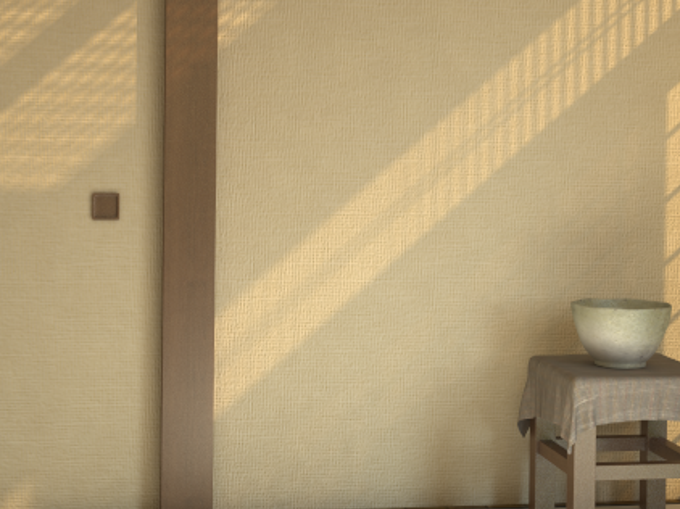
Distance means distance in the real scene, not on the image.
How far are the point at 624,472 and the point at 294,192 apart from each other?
157cm

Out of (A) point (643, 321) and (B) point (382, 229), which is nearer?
(A) point (643, 321)

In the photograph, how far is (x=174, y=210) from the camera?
525cm

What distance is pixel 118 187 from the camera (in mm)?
5286

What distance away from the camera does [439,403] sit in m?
5.55

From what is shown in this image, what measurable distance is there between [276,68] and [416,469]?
5.34 feet

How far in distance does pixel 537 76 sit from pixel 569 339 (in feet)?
3.38

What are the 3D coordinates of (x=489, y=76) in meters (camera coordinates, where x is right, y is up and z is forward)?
(0.57, 0.69, 5.48)

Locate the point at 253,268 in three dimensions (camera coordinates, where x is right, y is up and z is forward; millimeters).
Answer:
(-324, -50, 5388)

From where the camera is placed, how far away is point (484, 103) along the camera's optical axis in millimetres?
5484

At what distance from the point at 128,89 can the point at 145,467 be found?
1.41 meters

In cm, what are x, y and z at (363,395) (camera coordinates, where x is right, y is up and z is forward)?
(9, -53, 550)

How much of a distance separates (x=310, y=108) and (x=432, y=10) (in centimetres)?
61

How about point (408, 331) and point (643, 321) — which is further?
point (408, 331)

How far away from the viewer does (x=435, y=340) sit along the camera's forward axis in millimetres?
5529

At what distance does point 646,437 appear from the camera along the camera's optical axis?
548 cm

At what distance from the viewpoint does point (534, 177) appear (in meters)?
5.54

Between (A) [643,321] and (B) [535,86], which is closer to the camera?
(A) [643,321]

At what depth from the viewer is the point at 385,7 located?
539cm

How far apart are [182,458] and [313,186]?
1.12 meters

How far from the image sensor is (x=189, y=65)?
521 centimetres
